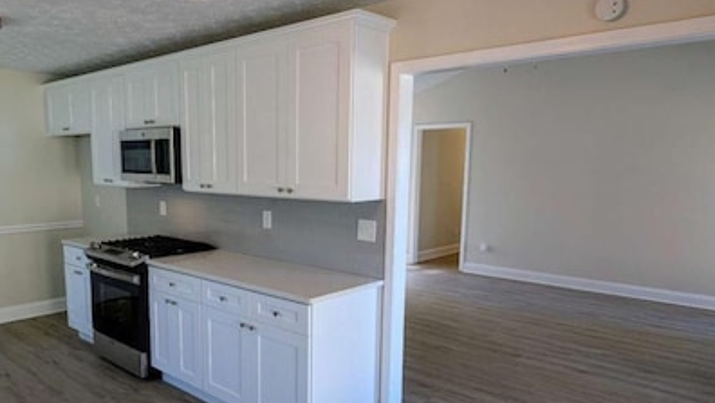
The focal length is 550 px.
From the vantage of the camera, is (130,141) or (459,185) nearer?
(130,141)

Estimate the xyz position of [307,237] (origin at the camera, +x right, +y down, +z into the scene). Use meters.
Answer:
(-0.34, 0.24, 3.64)

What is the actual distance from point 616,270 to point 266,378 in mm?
5218

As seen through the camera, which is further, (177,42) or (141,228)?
(141,228)

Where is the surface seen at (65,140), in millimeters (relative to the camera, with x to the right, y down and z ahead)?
(-3051, -652, 5403)

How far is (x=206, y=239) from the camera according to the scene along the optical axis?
4.31 meters

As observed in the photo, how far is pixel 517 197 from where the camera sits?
769cm

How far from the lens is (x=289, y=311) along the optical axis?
113 inches

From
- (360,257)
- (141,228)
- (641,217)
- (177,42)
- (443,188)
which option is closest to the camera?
(360,257)

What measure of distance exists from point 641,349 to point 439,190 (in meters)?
4.67

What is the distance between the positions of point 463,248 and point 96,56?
559cm

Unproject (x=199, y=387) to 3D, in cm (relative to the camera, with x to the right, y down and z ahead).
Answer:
(-103, 121, 338)

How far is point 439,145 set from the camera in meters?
9.27

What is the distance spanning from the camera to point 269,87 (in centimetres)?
324

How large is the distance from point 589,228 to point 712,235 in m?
1.16

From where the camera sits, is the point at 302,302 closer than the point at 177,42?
Yes

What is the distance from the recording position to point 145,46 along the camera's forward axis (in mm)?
4057

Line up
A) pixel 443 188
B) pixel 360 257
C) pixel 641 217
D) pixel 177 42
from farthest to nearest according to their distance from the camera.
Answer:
pixel 443 188 > pixel 641 217 > pixel 177 42 > pixel 360 257

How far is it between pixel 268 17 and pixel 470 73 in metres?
5.15

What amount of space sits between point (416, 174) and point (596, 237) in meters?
2.75

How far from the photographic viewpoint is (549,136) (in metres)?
7.39

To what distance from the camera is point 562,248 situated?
7.29m

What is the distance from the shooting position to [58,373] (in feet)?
12.4
